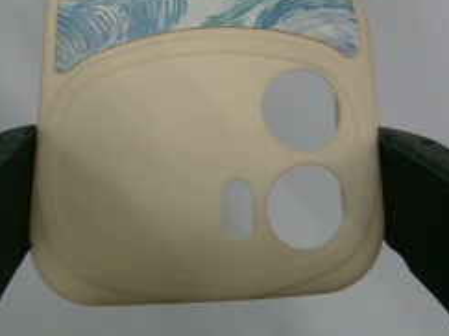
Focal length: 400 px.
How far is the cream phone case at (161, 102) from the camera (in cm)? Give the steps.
Real span ≈ 6.8 cm
Edges: (41, 102), (374, 102)
Span in pixels = 374 − 41 = 333 px
Distance from the camera = focal length × real span / span in pixels = 400 × 6.8 / 333 = 8.2 cm
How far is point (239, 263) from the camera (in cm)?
8.2
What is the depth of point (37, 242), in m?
0.08
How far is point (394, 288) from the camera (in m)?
0.22
